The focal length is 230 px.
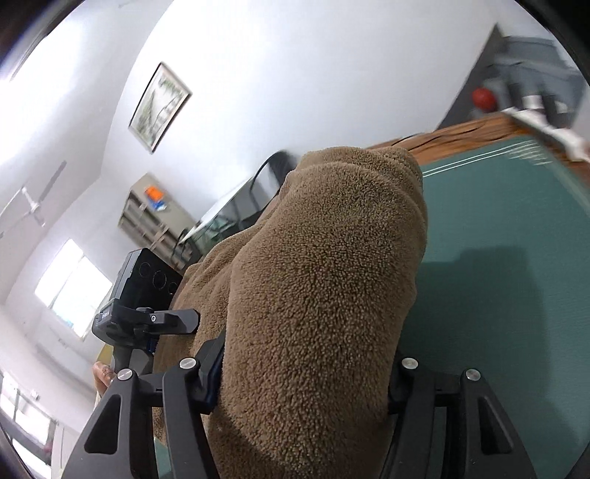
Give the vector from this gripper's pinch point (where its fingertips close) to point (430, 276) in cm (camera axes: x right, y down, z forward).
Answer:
(14.1, -1.8, 8.7)

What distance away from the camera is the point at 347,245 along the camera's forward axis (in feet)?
0.315

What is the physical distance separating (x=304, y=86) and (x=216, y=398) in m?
2.017

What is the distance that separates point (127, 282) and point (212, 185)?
108.16 inches

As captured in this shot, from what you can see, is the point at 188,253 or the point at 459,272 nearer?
the point at 459,272

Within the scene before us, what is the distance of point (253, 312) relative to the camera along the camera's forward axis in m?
0.089

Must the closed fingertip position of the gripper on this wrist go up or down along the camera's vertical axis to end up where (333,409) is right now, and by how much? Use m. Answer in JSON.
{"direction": "down", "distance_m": 0.019}

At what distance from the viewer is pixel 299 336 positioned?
0.262 ft

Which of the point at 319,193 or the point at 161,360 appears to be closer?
the point at 319,193

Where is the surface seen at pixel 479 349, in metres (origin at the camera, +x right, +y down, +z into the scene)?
(0.151, 0.075, 0.134)

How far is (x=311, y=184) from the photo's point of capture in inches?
4.63

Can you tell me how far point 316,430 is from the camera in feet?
0.214

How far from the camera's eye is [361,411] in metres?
0.071

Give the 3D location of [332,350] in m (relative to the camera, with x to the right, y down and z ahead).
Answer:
(0.012, 0.033, 0.078)

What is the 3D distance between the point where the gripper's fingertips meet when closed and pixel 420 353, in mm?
125

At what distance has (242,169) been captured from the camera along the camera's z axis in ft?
7.520

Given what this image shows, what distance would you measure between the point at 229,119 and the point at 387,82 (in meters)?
1.483

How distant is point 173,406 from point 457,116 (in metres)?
2.082

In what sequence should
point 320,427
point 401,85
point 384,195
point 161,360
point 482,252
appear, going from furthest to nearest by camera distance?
point 401,85 → point 482,252 → point 161,360 → point 384,195 → point 320,427

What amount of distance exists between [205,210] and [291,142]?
171.8 cm

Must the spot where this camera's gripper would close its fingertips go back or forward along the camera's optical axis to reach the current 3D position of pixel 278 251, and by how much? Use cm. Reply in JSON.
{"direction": "back", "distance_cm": 3.0}

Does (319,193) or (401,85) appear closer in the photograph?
(319,193)

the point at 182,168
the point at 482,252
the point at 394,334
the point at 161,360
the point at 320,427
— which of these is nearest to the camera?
the point at 320,427

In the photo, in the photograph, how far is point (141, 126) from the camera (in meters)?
2.078

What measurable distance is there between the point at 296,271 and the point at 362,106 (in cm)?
190.4

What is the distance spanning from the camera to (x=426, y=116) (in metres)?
1.317

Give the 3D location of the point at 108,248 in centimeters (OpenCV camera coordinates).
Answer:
(-362.8, -20.7, 317.3)
